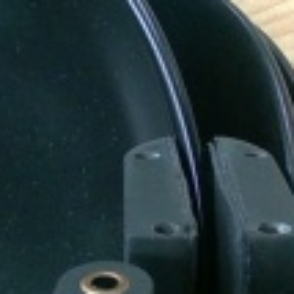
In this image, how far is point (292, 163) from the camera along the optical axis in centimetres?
9.8

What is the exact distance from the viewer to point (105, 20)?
164 mm

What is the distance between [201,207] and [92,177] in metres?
0.07

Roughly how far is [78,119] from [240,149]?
8.2cm

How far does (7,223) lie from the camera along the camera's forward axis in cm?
18.4

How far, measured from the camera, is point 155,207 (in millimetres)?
83

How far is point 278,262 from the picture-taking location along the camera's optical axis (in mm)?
75

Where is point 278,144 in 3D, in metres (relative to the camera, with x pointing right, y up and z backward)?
(0.023, 0.000, -0.103)

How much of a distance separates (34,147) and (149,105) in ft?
0.17

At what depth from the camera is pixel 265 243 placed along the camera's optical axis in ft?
0.24

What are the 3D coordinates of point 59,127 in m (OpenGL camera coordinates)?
(-0.026, 0.006, -0.176)

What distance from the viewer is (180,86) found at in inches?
4.10

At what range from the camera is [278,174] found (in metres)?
0.09
